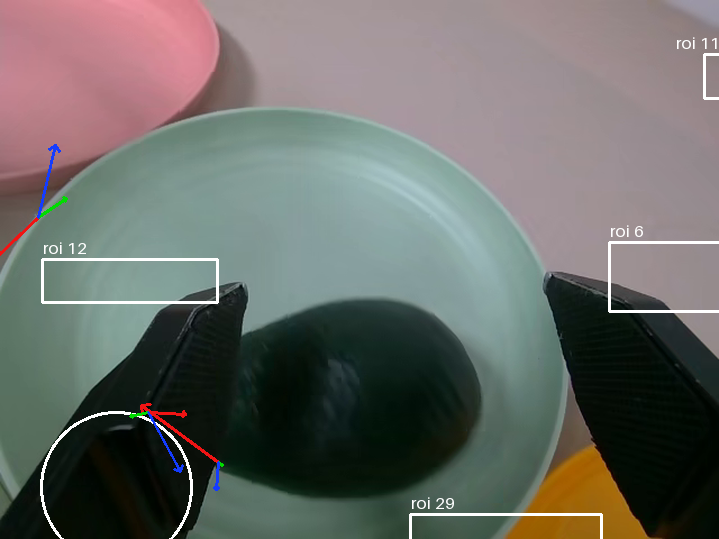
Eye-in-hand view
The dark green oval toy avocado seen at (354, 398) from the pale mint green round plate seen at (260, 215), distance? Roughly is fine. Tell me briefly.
About 117 millimetres.
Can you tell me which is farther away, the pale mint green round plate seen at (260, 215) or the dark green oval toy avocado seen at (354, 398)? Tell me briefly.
The pale mint green round plate.
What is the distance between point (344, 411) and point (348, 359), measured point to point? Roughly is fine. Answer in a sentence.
The distance is about 13 millimetres.
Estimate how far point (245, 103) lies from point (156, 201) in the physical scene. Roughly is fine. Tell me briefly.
approx 89 millimetres
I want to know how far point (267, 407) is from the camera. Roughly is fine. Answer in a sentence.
I'd say 110 millimetres.
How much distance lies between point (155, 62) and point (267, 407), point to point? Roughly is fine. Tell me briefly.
Close to 230 millimetres.
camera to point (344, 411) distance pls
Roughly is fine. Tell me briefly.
109 millimetres from the camera.
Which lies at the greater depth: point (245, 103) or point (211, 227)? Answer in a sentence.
Point (245, 103) is farther.
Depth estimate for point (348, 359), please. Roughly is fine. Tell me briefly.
Around 116 millimetres.
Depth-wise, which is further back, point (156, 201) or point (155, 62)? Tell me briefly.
point (155, 62)
